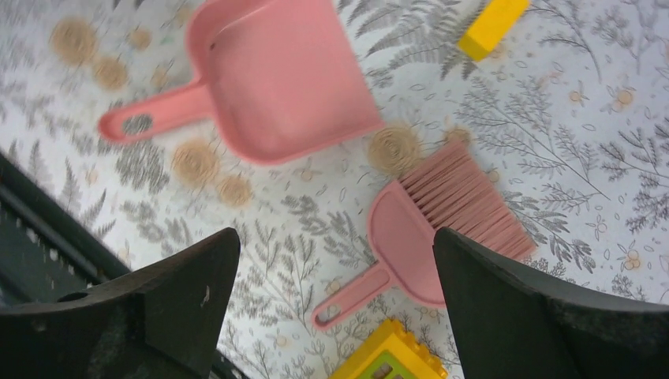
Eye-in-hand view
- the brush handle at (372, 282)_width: 2.4 centimeters
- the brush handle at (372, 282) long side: 8.1 centimeters
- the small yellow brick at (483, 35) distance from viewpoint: 26.3 centimeters
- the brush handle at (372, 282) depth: 29.5 centimeters
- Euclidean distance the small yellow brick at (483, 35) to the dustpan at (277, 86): 17.0 centimeters
